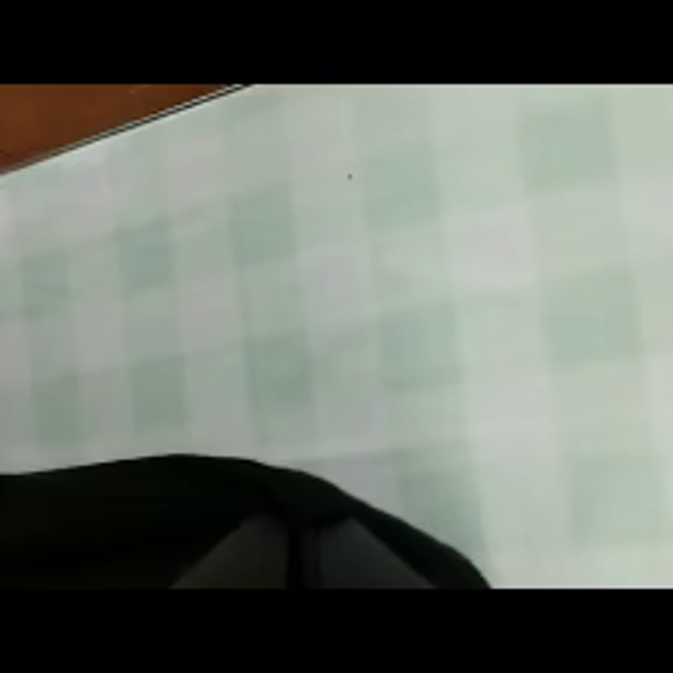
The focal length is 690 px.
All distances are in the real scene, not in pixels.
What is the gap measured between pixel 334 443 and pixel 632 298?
0.526 ft

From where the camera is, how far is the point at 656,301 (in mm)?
311

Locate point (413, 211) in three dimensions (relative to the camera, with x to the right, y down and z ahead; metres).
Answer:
(0.062, -0.084, 0.355)

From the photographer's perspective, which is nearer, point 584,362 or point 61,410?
point 584,362

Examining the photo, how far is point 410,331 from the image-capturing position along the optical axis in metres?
0.357

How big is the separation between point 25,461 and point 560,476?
33.1 cm

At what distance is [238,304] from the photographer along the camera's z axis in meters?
0.395

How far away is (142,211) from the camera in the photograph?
423 mm

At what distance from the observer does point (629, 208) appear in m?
0.316

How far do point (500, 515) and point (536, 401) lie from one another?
58 millimetres

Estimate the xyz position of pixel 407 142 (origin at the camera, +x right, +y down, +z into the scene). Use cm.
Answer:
(5.9, -12.0, 35.6)

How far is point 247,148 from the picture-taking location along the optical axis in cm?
39.3

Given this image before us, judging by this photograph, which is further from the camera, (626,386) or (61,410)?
(61,410)

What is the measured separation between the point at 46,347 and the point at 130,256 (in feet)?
0.284

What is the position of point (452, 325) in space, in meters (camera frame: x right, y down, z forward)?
(0.081, -0.024, 0.348)

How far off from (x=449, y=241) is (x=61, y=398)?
263 mm

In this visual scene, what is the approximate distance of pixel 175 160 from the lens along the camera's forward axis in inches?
16.28

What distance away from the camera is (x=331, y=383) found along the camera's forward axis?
37.3cm

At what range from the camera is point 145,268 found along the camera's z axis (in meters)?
0.422

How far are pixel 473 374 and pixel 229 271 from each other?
15.0cm
